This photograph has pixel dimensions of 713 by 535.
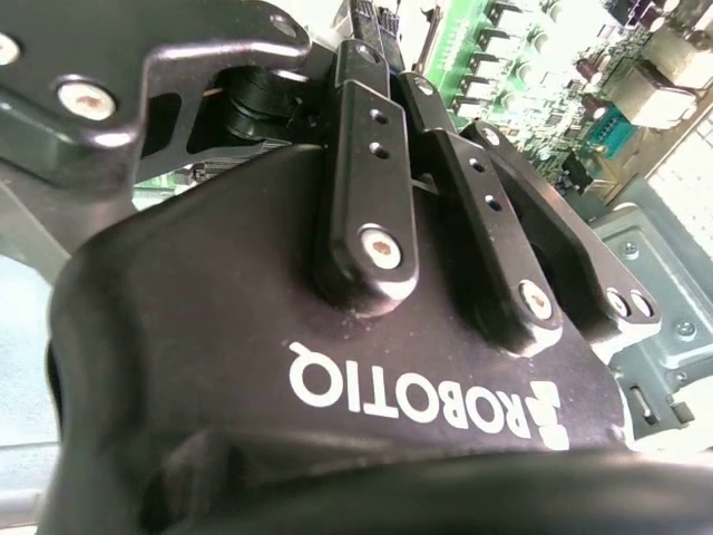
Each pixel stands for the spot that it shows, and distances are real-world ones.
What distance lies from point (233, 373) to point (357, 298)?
0.91 inches

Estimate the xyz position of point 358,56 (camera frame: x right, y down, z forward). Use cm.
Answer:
(0.1, -6.1, 12.9)

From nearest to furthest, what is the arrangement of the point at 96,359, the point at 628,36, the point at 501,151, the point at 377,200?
the point at 96,359
the point at 377,200
the point at 501,151
the point at 628,36

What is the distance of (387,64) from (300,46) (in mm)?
30

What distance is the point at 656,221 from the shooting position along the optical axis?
8.47 inches

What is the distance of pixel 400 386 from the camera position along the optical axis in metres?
0.071

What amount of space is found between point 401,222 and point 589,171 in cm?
20.1

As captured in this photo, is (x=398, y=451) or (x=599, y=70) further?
(x=599, y=70)

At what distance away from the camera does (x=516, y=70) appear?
20.4cm

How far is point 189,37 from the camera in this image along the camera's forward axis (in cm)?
9.7

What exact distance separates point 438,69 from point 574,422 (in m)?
0.167

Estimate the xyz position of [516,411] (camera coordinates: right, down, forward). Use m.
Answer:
(0.028, 0.025, 0.076)

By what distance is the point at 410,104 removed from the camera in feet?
0.418

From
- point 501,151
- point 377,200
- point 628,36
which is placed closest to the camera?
point 377,200

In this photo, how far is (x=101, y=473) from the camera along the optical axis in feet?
0.172

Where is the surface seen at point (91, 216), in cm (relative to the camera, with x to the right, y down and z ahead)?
(-4.9, -0.9, 8.2)

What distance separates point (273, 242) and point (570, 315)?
7.1 cm

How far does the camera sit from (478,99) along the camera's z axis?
20.9 cm

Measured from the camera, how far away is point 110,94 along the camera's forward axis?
78 mm

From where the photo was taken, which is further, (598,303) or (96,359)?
(598,303)

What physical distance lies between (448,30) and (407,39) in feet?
0.066

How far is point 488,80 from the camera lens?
7.95 inches

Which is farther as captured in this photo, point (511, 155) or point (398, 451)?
point (511, 155)
